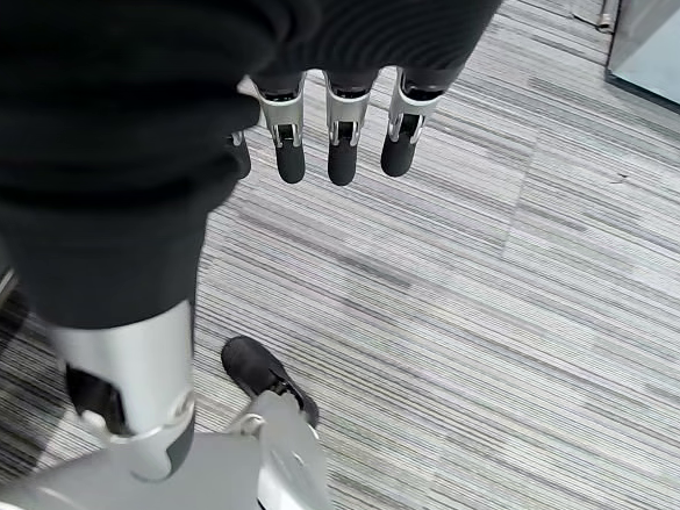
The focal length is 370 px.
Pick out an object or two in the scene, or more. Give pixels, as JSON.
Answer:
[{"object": "grey striped floor", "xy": [521, 315]}]

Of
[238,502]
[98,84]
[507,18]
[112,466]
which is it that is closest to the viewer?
[98,84]

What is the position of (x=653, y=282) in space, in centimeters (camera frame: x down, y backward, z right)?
(4.7, -64.4, 52.2)

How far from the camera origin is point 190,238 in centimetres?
6.0

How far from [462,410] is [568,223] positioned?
1.217ft

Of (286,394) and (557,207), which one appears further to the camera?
(557,207)

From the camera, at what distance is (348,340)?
0.56m

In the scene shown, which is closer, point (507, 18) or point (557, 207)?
point (557, 207)

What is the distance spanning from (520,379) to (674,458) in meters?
0.26

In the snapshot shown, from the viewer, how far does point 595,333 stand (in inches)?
23.98

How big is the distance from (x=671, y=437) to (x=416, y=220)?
0.51 m

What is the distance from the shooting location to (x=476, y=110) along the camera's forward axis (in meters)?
0.71

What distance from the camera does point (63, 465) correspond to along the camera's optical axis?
11.4 centimetres

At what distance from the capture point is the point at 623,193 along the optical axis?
2.256ft

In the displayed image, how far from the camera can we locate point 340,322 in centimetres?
57.2

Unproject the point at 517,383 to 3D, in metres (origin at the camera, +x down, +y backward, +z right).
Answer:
(0.197, -0.574, 0.270)

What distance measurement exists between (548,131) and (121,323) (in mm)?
810

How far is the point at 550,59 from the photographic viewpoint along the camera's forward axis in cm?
76.0
